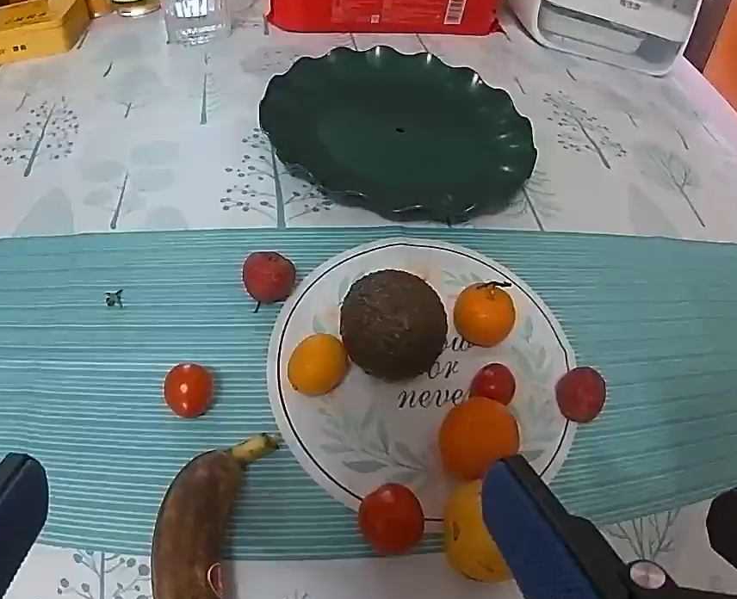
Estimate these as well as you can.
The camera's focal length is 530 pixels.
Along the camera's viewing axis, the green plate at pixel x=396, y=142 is 445 millimetres out.
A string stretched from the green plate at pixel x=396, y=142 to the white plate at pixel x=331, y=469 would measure 284 millimetres.
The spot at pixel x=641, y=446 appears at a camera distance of 316 millimetres.
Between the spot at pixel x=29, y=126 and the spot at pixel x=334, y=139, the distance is 308 millimetres.
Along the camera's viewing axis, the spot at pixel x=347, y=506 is 273 millimetres out.
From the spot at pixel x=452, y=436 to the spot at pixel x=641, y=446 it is 151 millimetres.
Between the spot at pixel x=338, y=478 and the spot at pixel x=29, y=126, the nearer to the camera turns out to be the spot at pixel x=338, y=478.
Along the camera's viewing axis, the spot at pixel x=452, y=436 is 274 millimetres out.
